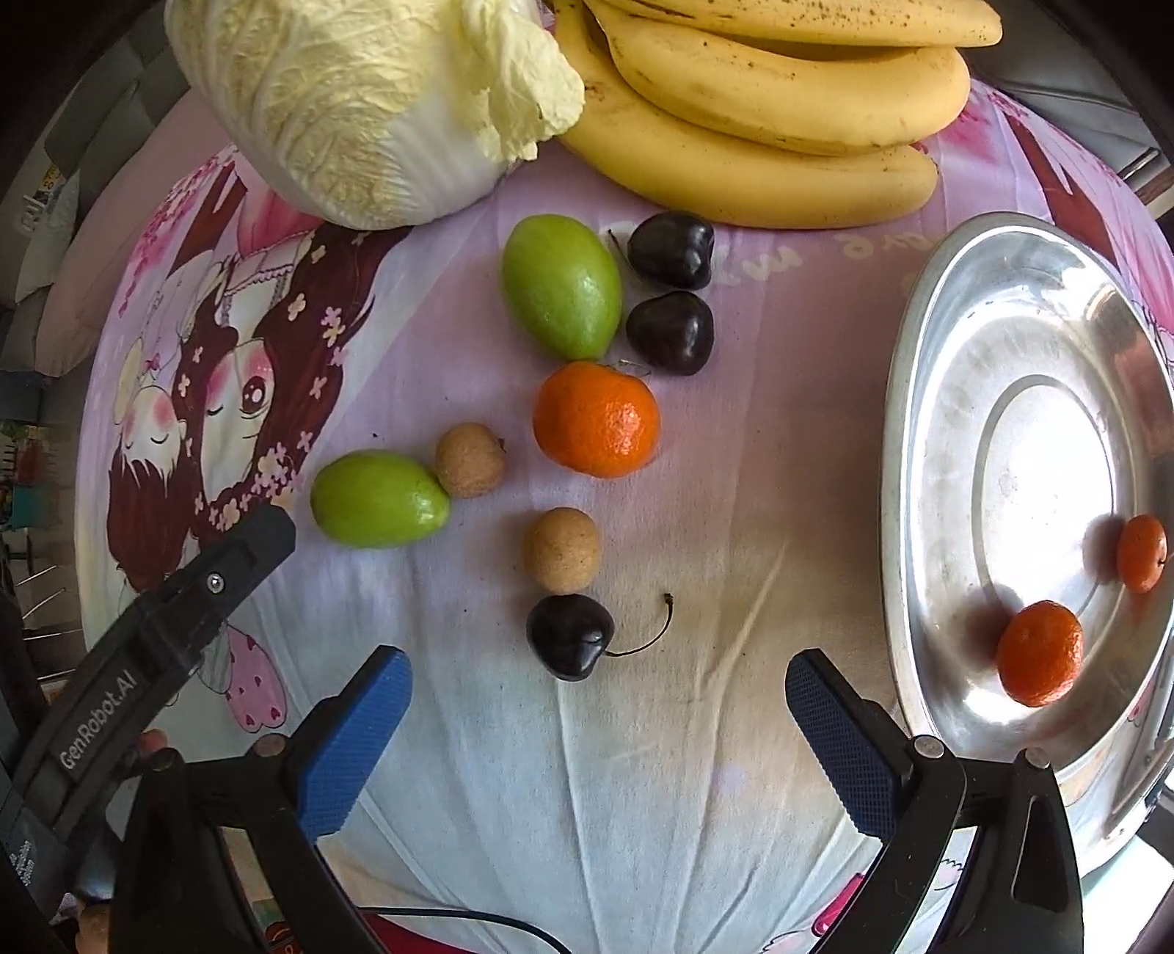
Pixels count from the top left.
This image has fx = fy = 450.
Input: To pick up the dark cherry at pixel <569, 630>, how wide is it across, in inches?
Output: 1.0 in wide.
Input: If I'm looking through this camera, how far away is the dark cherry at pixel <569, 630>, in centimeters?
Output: Depth: 13.5 cm.
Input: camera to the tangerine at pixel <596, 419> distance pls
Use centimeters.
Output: 11.8 cm or so.
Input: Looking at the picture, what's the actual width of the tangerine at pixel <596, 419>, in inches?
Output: My estimate is 1.4 in.
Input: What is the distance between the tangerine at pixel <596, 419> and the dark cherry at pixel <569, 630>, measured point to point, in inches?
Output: I get 2.5 in.
